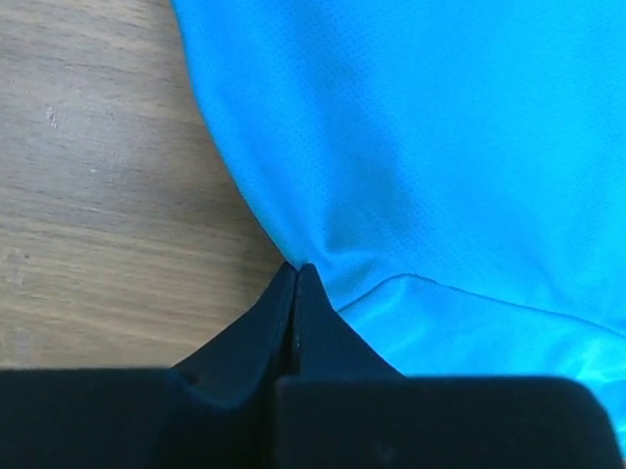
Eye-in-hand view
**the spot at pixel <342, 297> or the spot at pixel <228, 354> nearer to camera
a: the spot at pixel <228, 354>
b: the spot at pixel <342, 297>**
a

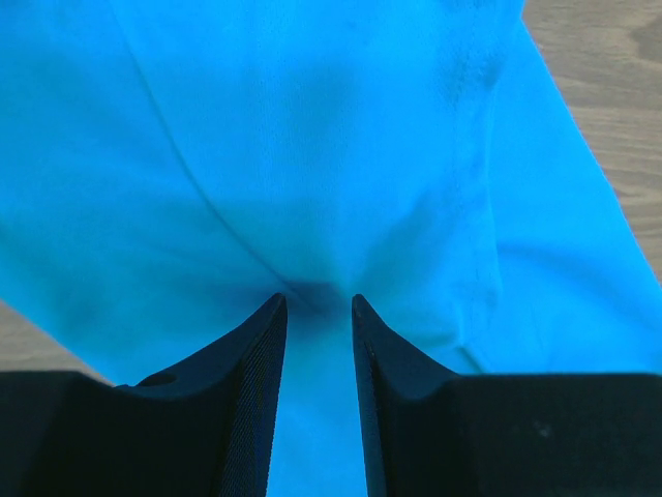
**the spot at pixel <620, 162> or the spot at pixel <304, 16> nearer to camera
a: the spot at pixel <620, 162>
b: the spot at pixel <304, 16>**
b

